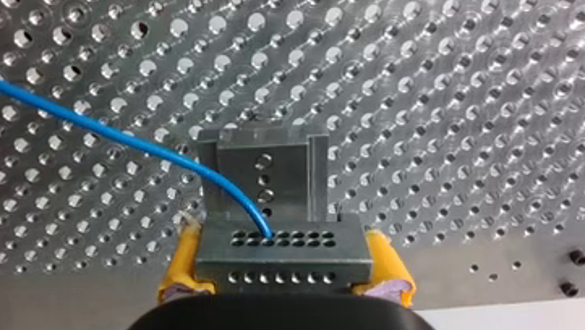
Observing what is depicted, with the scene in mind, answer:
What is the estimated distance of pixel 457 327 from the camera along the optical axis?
37.8 cm

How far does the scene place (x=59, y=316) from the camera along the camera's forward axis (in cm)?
34.3

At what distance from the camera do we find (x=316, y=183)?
0.564ft

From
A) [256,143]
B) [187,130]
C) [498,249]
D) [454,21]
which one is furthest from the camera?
[498,249]

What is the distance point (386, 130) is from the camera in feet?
0.942

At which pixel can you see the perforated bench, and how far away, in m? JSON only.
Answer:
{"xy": [459, 84], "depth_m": 0.276}

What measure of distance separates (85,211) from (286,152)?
192mm

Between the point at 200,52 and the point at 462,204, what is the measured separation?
0.619ft

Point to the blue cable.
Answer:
[93,128]

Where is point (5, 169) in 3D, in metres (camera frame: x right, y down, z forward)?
(-0.168, 0.002, 0.282)

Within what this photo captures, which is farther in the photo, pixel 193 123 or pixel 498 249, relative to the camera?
pixel 498 249

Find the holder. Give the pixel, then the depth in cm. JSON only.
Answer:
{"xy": [256, 160], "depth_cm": 16.1}

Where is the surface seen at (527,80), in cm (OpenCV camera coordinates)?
(13.0, -4.7, 27.7)

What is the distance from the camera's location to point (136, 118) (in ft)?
0.894

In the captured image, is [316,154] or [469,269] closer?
[316,154]

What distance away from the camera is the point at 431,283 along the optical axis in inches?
13.75

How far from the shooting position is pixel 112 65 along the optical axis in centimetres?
25.8

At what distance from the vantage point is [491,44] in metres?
0.266

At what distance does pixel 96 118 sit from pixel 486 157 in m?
0.231

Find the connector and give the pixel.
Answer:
(281, 248)

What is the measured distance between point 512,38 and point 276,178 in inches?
6.82
